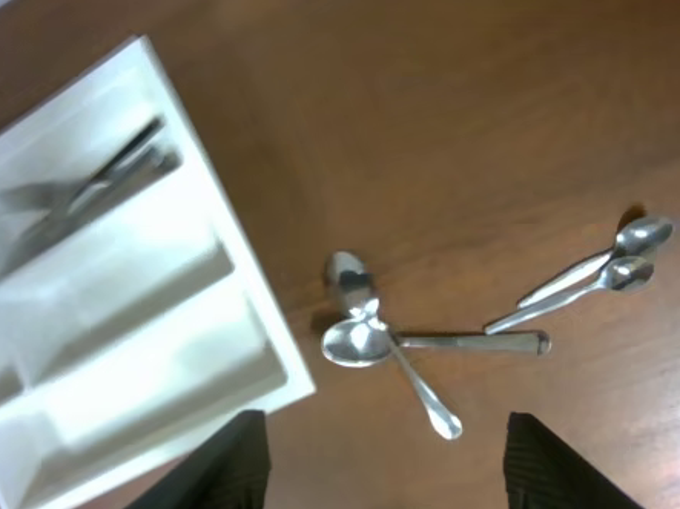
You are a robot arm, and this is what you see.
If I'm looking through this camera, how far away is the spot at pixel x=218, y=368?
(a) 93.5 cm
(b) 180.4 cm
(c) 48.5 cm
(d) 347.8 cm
(c) 48.5 cm
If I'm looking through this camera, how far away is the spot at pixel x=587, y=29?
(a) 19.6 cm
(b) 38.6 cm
(b) 38.6 cm
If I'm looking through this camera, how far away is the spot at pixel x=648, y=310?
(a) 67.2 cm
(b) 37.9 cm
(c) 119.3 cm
(b) 37.9 cm
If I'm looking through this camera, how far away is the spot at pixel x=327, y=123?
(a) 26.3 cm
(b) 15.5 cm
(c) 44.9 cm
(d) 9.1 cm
(c) 44.9 cm
